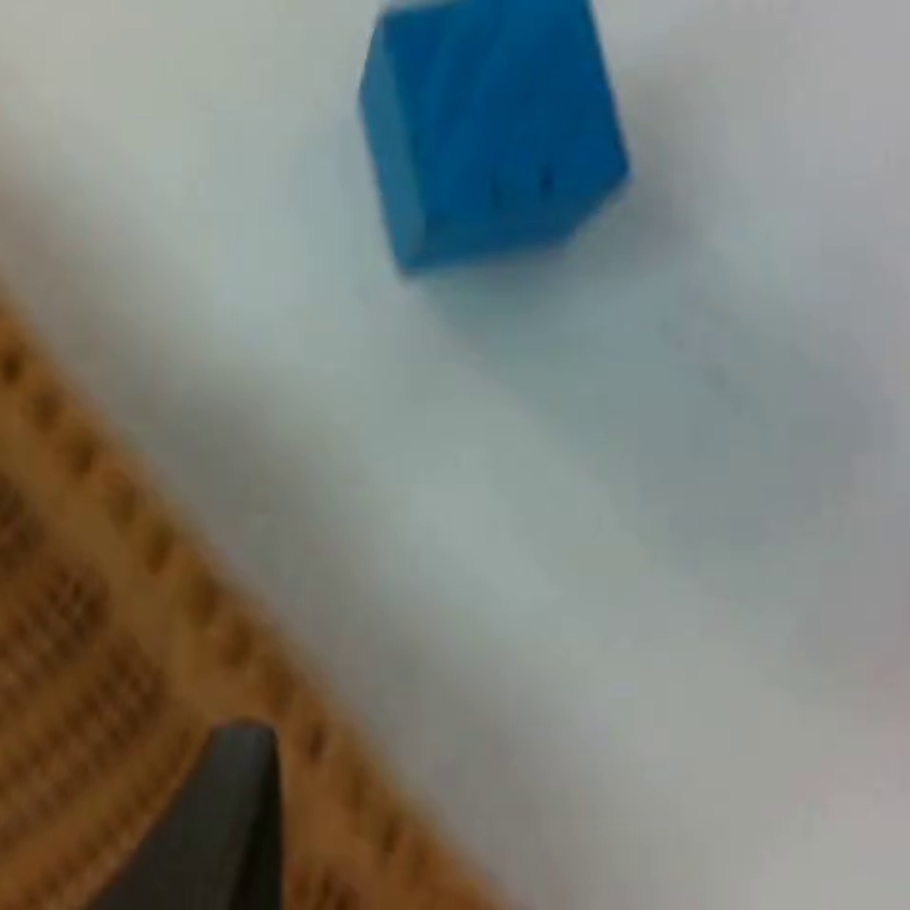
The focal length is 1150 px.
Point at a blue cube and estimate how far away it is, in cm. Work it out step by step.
Location: (491, 124)
Edges: (369, 147), (612, 93)
Apparent size = sqrt((612 - 369)**2 + (147 - 93)**2) = 249 px
True size ~ 6.3 cm
Depth = focal length * true size / apparent size = 1150 * 6.3 / 249 = 29.1 cm
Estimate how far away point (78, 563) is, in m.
0.283
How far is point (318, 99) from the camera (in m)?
0.319
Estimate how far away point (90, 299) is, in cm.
30.7
